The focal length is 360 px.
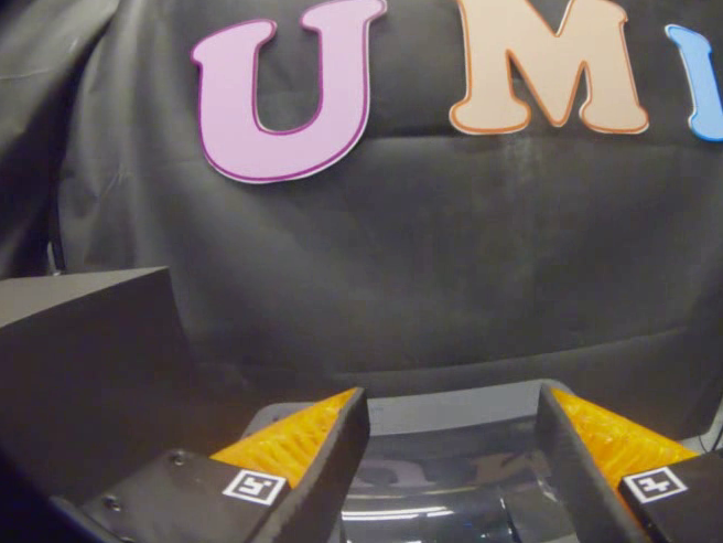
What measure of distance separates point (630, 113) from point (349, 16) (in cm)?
46.6

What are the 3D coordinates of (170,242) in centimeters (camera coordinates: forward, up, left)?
(52.7, 4.7, 31.6)

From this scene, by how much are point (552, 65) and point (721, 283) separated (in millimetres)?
567

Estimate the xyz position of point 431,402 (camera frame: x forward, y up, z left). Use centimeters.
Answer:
(36.0, -16.1, -6.7)

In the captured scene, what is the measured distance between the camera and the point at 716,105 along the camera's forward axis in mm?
350

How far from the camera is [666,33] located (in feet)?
1.086

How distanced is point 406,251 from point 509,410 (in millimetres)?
266

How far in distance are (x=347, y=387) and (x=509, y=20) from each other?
68.6 cm

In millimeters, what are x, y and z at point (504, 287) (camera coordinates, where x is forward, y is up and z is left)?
(477, -27, -198)

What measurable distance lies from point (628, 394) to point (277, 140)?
77.1 centimetres

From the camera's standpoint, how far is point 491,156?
435 mm

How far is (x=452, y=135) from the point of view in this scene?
43.5cm

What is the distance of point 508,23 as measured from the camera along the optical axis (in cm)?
37.4

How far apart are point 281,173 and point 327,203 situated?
8.3cm

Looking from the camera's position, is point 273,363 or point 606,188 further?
point 273,363

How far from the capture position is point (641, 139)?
1.301 ft

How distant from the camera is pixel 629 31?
346 mm

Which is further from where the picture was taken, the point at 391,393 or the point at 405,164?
the point at 391,393

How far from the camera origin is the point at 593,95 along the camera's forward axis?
38.9 centimetres

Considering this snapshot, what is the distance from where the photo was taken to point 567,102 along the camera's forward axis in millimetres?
396

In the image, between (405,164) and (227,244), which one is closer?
(405,164)
